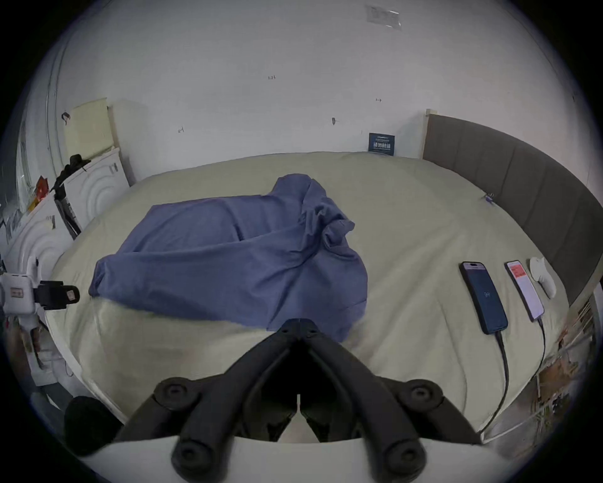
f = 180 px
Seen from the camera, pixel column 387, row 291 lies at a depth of 232 millimetres.
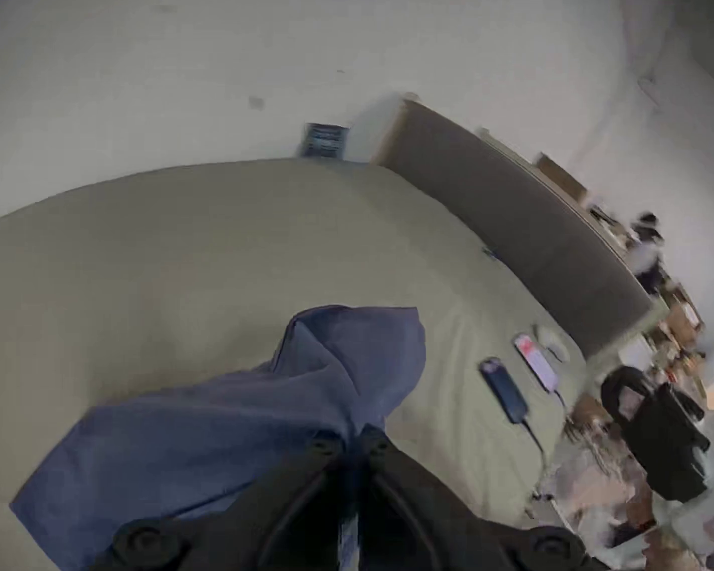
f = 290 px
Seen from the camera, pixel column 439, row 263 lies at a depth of 733 millimetres.
